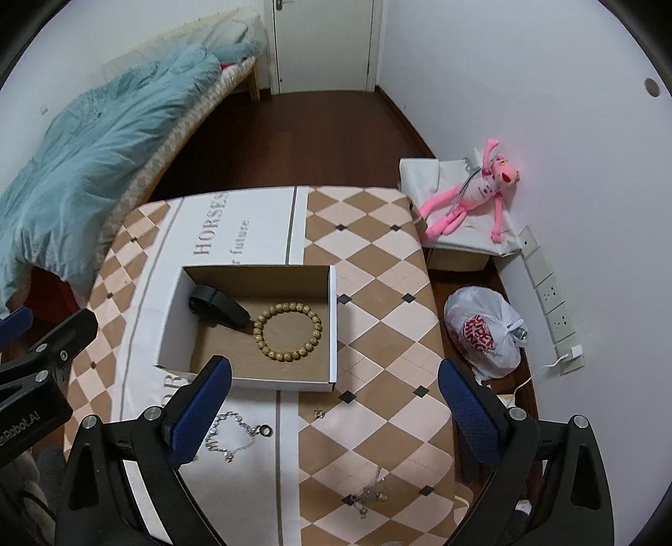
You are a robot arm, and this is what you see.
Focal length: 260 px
Input: Let me check the distance from the spot at column 440, row 138 to the spot at column 197, row 269. (in cm)
Output: 126.8 cm.
Input: Is the spot at column 426, row 90 in front of the spot at column 197, row 269, as seen from the camera?
Output: Nope.
Input: Please compare the spot at column 274, row 205 and the spot at column 440, row 138 and say which is nearer to the camera.
Output: The spot at column 274, row 205.
Input: please estimate depth for the spot at column 167, row 293
(in cm)
Output: 32.4 cm.
Input: Where along the depth axis is the spot at column 338, row 80, counting from the camera? (in cm)
Output: 178.2 cm.
Input: Measure how far the spot at column 167, row 293 and the spot at column 338, row 80 are from each other. (in cm)
Output: 236.5 cm.
Input: Depth reading at the spot at column 455, row 270? (in cm)
Output: 79.7 cm.
